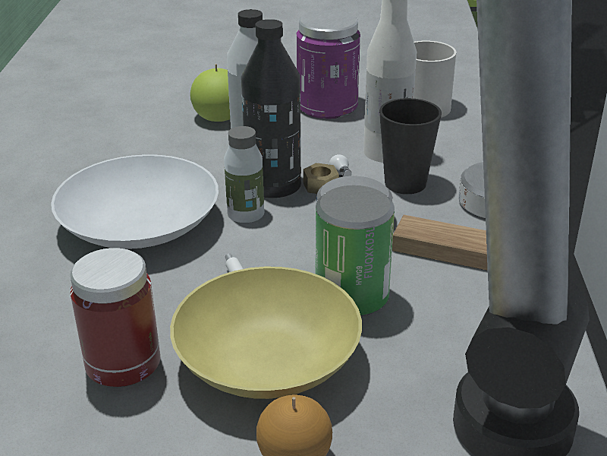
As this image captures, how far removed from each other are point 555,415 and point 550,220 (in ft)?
0.609

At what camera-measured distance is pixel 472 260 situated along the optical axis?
899mm

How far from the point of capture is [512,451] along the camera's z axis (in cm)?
66.3

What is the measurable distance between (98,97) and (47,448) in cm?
67.9

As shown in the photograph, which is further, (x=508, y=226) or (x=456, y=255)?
(x=456, y=255)

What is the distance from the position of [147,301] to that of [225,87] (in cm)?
49.1

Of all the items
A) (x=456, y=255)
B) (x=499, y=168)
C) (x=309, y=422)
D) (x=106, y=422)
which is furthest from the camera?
(x=456, y=255)

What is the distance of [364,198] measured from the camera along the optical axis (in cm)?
81.2

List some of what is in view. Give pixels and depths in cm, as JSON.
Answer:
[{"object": "cup", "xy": [408, 143], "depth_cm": 98.3}, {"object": "bottle", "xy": [243, 176], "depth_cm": 94.6}]

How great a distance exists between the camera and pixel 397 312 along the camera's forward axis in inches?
33.21

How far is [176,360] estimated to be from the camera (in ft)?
2.584

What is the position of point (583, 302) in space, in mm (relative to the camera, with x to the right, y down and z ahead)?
(217, 57, 664)

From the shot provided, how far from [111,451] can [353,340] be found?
0.223m

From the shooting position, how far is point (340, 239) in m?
0.787

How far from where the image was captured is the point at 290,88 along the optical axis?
95.6cm

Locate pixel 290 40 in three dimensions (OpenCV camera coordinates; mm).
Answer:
(-21, -315, 1446)

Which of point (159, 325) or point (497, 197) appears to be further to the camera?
point (159, 325)

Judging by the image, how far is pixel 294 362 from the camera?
778mm
